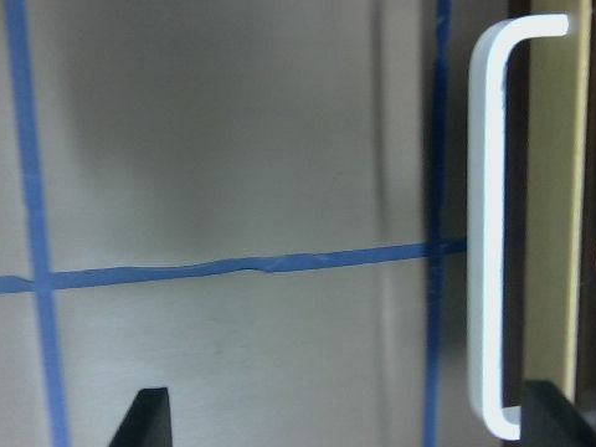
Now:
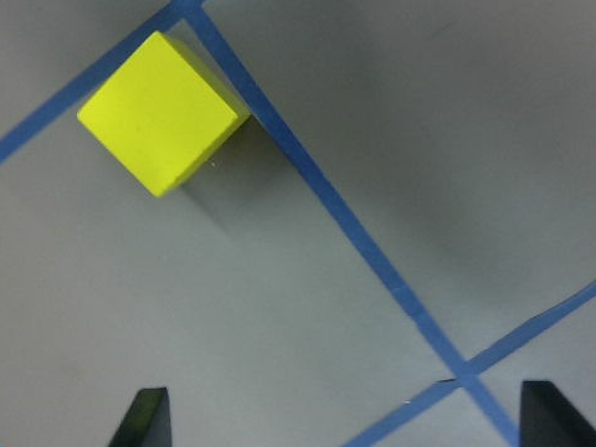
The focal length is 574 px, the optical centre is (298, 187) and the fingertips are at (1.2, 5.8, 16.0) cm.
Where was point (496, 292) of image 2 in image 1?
[114, 231]
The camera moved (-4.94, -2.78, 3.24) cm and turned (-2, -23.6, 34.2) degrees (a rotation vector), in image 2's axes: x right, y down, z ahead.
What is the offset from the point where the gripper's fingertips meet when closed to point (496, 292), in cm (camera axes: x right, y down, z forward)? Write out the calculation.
Same point in image 1: (114, 231)
Lens distortion: small
With the camera's turn undone = (114, 231) rotated by (2, 23.6, -34.2) degrees = (392, 235)
Parallax in x = 392 - 496 = -104 px
Pixels from centre = 392 - 298 = 94 px
Depth = (focal length * move right - pixels from centre * move ahead) / parallax = (574 * (-4.94) - 94 * 3.24) / (-104) = (-2835.56 - 304.56) / (-104) = -3140.12 / (-104) = 30.2 cm
Right of the camera = (x - centre x) * depth / focal length = (496 - 298) * 30.2 / 574 = 10.4 cm
Down from the camera = (y - centre y) * depth / focal length = (292 - 187) * 30.2 / 574 = 5.5 cm
Offset = (right, down, depth) - fingertips = (10.4, 5.5, 30.2) - (1.2, 5.8, 16.0) = (9.2, -0.3, 14.2) cm
Between the fingers? no
